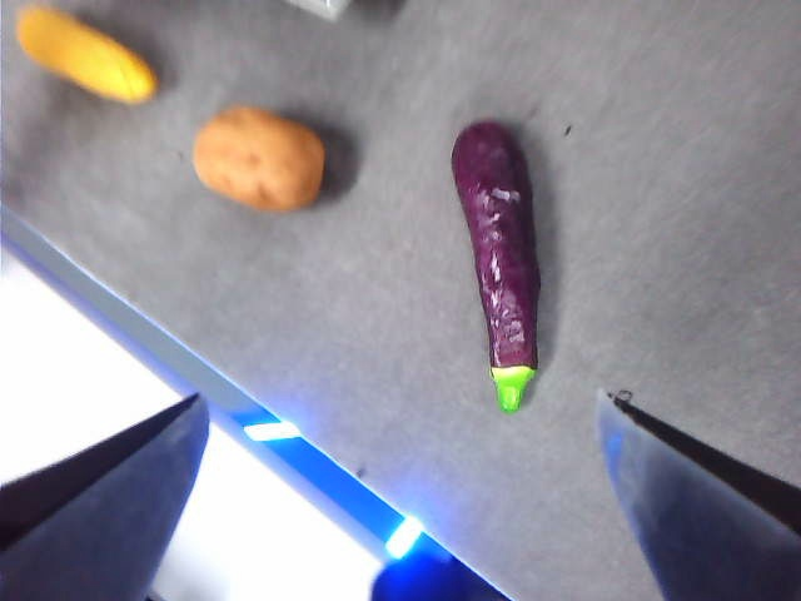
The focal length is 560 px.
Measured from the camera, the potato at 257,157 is 34.0 cm away.
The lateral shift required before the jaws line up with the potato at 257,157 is 9.1 cm left.
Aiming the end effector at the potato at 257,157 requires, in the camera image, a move up.
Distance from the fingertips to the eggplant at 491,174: 21.1 cm.
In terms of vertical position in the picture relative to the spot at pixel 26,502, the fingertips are further up.
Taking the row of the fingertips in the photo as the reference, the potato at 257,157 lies above it.
